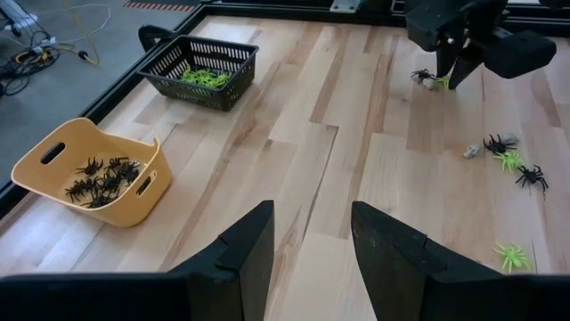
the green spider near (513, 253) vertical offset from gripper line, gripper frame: 4.5 inches down
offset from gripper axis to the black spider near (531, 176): 10.0 inches right / 2.5 inches down
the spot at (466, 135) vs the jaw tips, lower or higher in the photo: higher
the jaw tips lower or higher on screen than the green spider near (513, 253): higher
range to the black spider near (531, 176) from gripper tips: 12.7 inches
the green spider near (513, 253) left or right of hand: right
